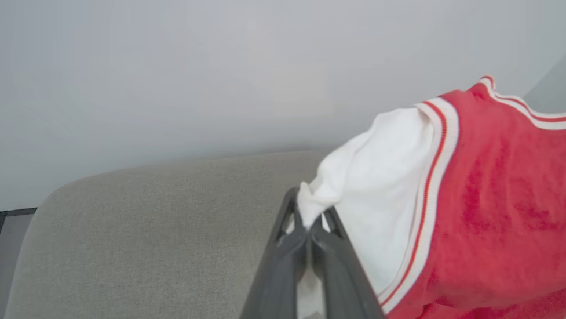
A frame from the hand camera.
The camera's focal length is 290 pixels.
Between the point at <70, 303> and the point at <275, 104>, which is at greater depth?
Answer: The point at <275, 104>.
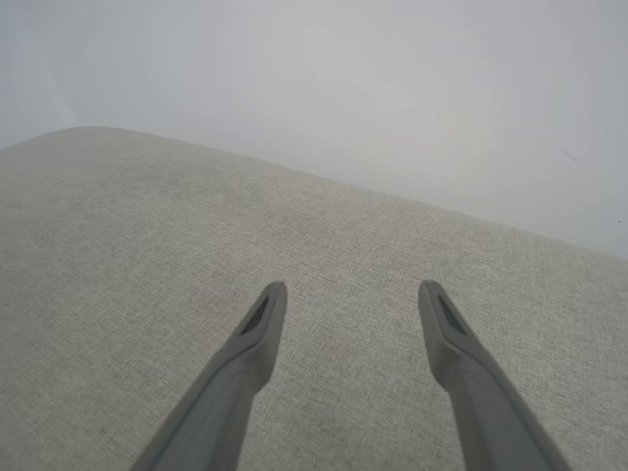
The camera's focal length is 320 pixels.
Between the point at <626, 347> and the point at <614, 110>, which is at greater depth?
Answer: The point at <614, 110>.
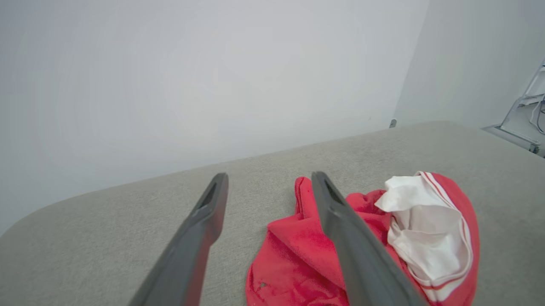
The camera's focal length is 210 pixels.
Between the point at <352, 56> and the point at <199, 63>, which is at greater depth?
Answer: The point at <352, 56>.
